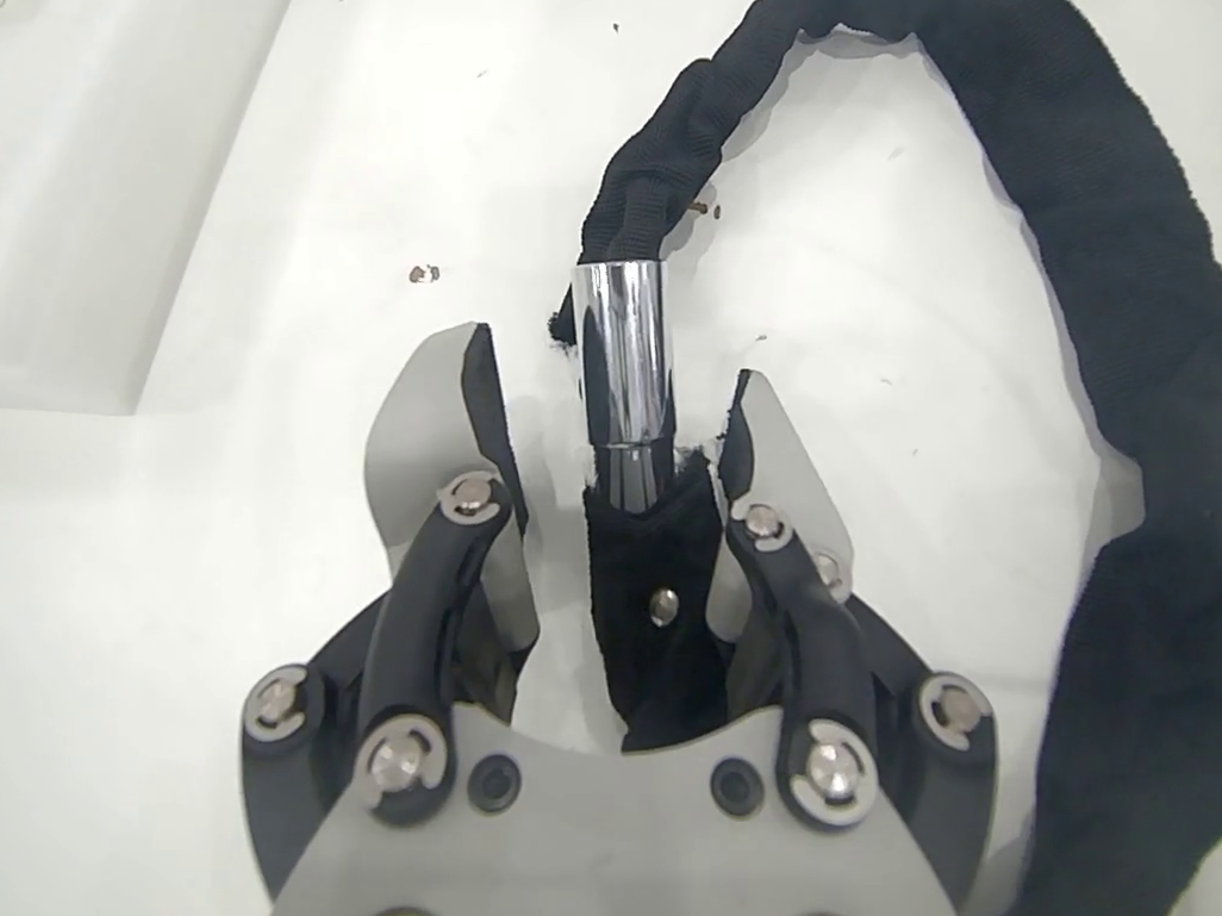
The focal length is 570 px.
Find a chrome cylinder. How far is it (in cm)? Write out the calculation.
Location: (618, 297)
Endpoints: (615, 262), (637, 511)
Size in pixels = √((637 - 615)² + (511 - 262)²) = 250 px
Actual size ≈ 4.7 cm
Depth = focal length · actual size / size in pixels = 570 · 4.7 / 250 = 10.7 cm
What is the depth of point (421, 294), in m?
0.163
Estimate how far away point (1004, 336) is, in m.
0.136
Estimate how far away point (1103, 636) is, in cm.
10.6
